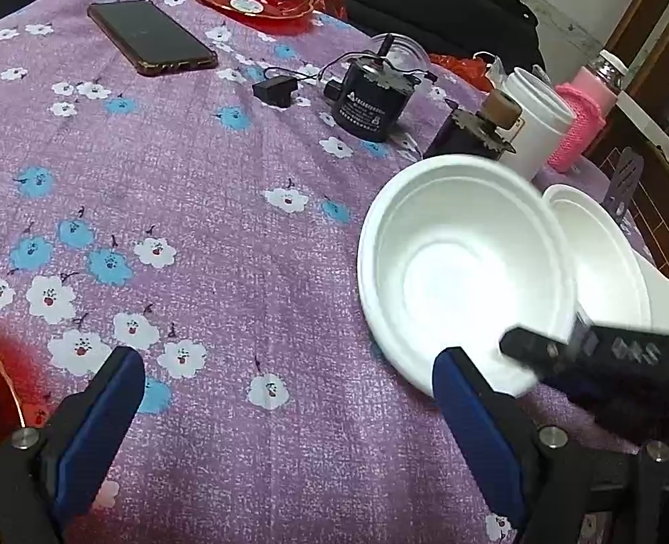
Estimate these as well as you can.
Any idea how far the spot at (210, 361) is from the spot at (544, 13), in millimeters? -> That's roughly 1851 millimeters.
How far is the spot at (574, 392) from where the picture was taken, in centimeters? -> About 18.0 centimeters from the camera.
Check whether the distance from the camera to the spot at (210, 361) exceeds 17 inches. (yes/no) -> No
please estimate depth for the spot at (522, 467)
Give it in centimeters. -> Roughly 7.1 centimeters from the viewpoint.
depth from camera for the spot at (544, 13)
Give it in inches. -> Looks like 51.7 inches.
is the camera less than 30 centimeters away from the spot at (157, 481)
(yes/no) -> Yes
